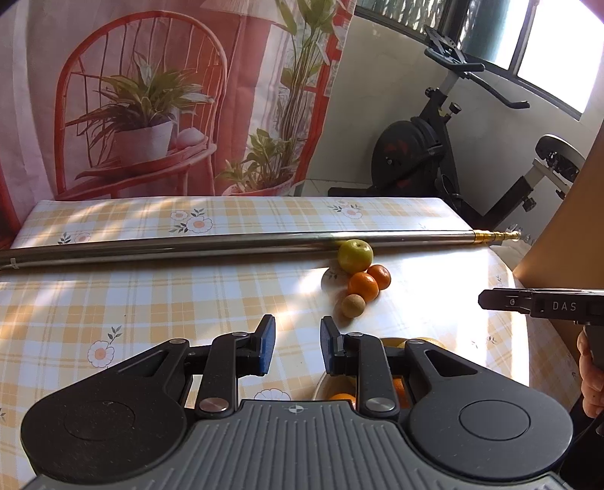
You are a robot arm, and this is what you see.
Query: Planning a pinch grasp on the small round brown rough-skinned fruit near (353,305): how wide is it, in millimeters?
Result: approximately 29 mm
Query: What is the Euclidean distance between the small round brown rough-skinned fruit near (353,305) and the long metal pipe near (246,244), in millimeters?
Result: approximately 150 mm
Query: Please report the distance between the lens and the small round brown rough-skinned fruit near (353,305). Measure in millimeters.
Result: approximately 315 mm
